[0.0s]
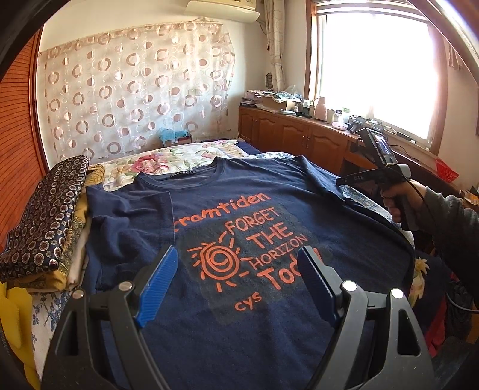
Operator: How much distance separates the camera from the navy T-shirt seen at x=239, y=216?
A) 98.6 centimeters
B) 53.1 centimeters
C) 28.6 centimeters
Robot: C) 28.6 centimeters
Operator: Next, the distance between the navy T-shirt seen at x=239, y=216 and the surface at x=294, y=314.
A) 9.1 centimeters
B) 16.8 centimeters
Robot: B) 16.8 centimeters
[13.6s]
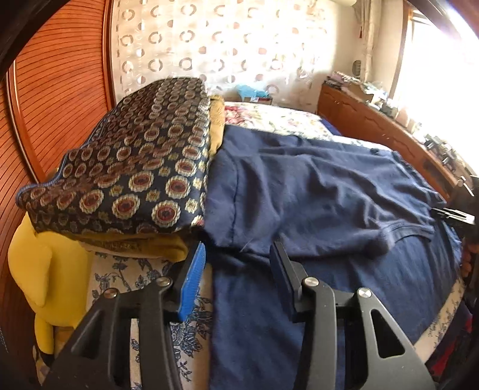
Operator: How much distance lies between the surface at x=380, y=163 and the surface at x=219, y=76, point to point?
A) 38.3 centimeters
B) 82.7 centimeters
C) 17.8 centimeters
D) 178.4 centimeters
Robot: D) 178.4 centimeters
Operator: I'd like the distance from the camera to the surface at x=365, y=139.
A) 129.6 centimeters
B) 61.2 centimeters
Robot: A) 129.6 centimeters
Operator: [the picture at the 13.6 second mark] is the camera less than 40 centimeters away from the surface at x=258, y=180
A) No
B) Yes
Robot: B) Yes
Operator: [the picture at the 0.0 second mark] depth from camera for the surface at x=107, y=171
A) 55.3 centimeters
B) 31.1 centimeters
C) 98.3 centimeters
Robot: C) 98.3 centimeters
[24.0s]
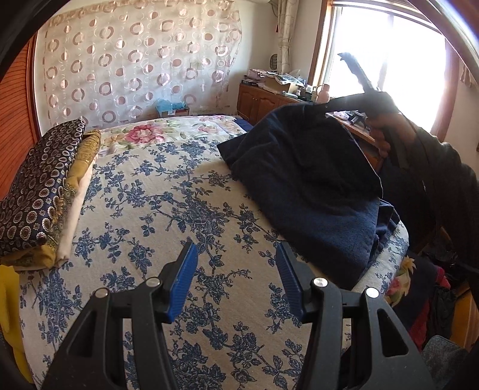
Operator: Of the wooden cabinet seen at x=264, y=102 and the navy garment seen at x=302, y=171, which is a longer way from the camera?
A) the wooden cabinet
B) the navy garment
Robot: A) the wooden cabinet
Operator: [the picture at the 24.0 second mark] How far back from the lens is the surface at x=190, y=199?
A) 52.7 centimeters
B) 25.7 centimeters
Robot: B) 25.7 centimeters
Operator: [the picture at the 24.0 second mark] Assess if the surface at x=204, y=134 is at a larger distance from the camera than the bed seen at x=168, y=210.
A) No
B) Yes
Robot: B) Yes
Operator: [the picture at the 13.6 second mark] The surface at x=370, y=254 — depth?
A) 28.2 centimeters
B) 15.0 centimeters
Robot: B) 15.0 centimeters
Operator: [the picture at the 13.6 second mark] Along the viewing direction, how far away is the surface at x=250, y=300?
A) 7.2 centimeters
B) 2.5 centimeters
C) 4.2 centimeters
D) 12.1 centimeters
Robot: D) 12.1 centimeters
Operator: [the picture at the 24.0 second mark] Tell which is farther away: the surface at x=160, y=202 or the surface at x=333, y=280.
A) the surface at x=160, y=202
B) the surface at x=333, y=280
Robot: A) the surface at x=160, y=202
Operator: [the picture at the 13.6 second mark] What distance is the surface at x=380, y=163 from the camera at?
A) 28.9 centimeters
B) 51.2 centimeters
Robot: A) 28.9 centimeters
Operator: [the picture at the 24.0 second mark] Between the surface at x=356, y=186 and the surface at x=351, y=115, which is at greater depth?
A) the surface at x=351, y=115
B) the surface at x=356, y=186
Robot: A) the surface at x=351, y=115
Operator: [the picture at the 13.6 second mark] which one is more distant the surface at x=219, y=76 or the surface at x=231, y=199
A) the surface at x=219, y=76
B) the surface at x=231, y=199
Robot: A) the surface at x=219, y=76
